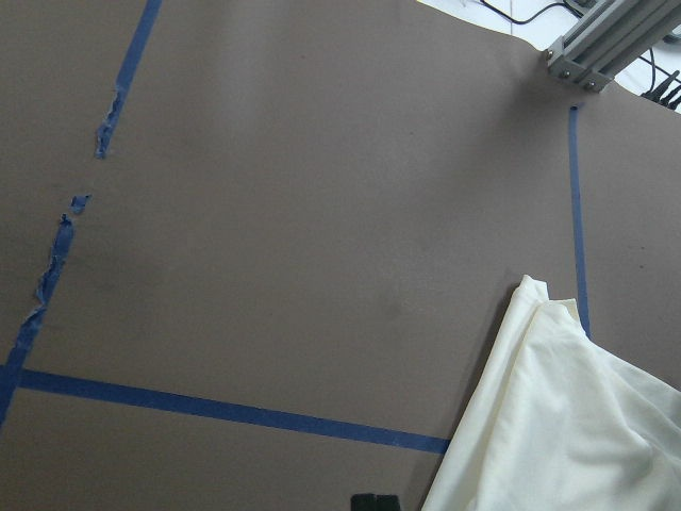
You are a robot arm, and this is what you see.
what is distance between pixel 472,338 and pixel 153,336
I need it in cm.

About 22.7 cm.

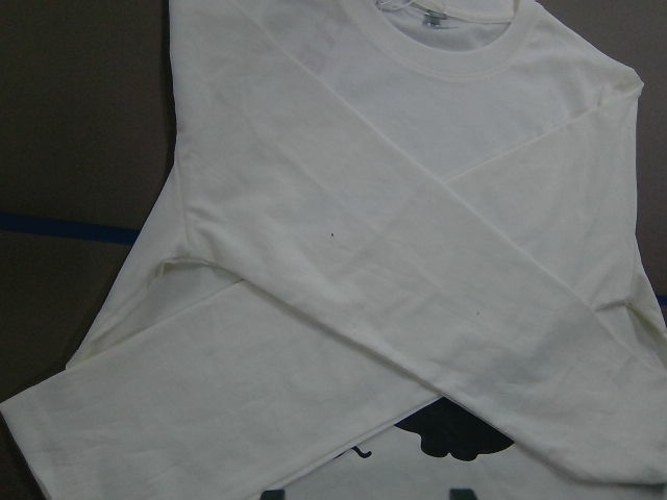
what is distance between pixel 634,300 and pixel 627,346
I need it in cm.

About 4.0 cm.

